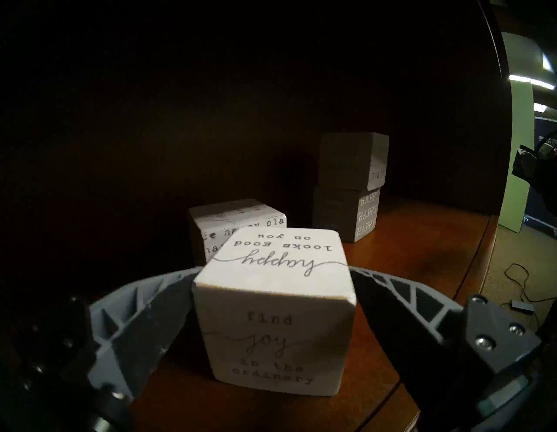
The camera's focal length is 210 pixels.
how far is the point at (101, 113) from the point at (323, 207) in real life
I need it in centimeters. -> Around 31.2 centimeters
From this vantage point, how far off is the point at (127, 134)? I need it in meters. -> Around 0.223 meters
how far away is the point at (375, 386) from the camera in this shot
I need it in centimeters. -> Around 11.0 centimeters
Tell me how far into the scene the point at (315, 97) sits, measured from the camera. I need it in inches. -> Around 14.7 inches
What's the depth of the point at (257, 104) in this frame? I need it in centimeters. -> Around 31.2 centimeters
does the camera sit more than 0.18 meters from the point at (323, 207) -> Yes
